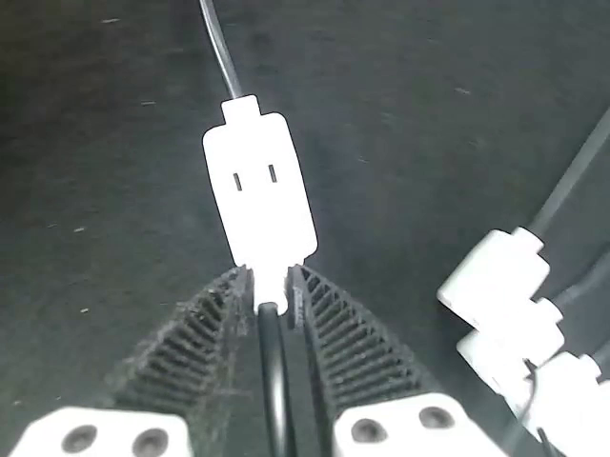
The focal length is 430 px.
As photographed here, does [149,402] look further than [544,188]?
No

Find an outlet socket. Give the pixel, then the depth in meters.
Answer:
[258,189], 0.140 meters

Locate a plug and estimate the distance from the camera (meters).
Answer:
(272, 289), 0.137 meters

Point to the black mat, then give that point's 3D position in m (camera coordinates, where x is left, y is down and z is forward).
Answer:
(115,142), at (0.076, -0.033, 0.179)

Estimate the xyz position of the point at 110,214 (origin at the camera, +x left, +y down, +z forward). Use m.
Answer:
(0.081, -0.003, 0.186)

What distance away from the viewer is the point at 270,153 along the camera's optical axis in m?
0.141

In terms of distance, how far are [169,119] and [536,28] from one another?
0.177m

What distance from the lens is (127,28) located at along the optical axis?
170 mm

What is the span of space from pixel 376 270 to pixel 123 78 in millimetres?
146

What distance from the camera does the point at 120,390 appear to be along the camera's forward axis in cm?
8.2

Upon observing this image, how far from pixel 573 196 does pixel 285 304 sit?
18.9 centimetres

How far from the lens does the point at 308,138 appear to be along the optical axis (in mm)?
197

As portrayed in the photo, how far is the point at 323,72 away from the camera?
19.1cm

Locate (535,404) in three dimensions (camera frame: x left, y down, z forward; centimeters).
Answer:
(-13.3, 10.3, 24.6)

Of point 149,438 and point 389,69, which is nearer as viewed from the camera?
point 149,438

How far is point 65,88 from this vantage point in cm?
17.1

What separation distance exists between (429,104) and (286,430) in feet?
0.521

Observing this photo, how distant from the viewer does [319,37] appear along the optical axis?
187 millimetres

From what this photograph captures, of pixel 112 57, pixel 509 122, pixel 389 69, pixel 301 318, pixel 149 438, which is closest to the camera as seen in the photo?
pixel 149 438

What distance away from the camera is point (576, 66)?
0.217m
